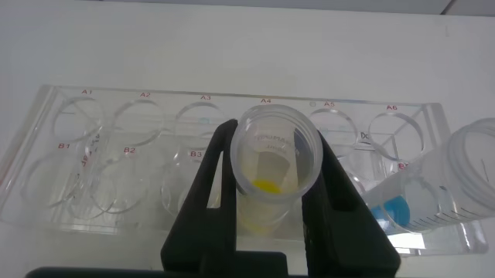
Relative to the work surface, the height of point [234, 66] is 0.0 centimeters.
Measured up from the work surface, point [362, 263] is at 12.1 centimeters.
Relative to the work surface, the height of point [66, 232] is 0.0 centimeters.
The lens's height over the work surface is 19.2 centimeters.
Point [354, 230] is 11.6 centimeters above the work surface.
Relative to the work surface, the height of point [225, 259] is 12.0 centimeters.
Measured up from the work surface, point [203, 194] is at 10.7 centimeters.
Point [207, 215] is 11.2 centimeters above the work surface.
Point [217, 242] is 11.7 centimeters above the work surface.
